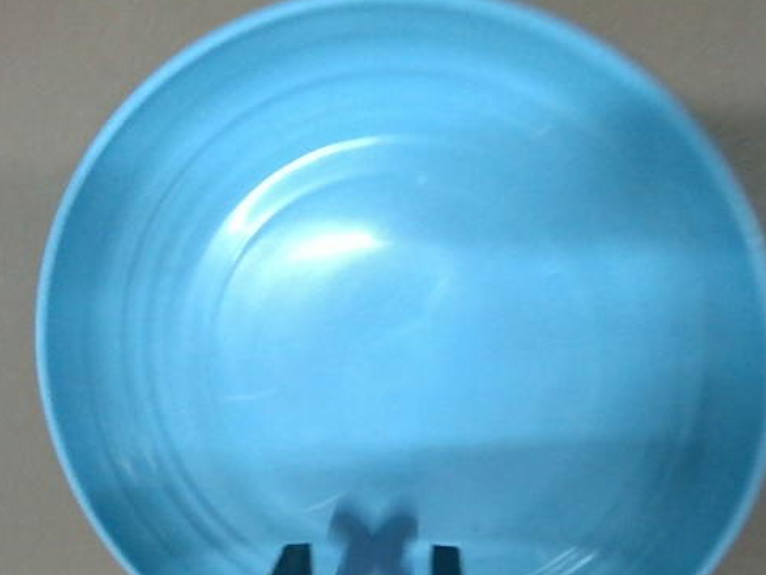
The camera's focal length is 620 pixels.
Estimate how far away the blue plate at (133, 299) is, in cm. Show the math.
Actual size ≈ 19.7 cm
Opposite edges: (53, 441), (760, 234)
Size in pixels = √((760 - 53)² + (441 - 234)²) = 737 px
Depth = focal length · actual size / size in pixels = 620 · 19.7 / 737 = 16.6 cm
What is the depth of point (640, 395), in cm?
17.3
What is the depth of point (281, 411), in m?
0.191
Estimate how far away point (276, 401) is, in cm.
19.0
